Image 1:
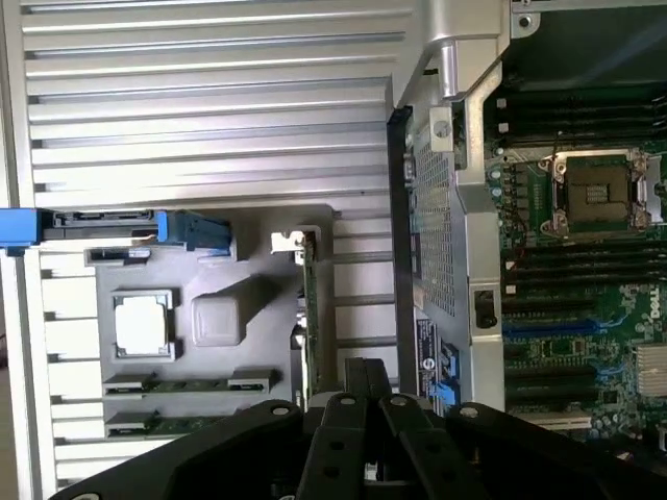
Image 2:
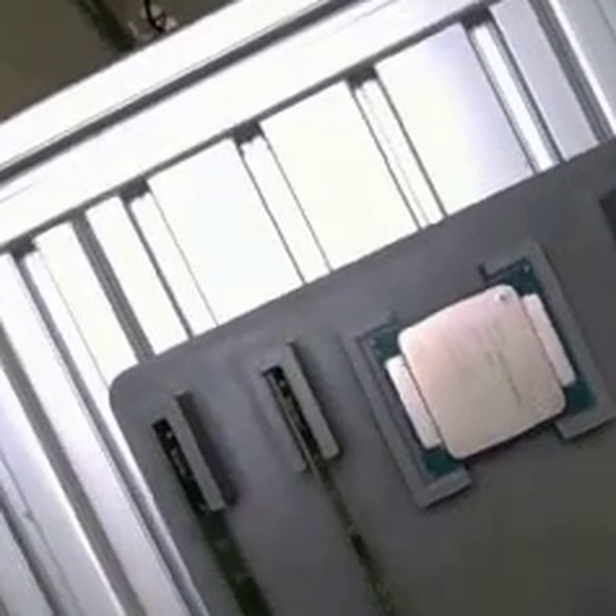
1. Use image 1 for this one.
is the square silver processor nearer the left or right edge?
Left
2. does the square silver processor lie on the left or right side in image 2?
Right
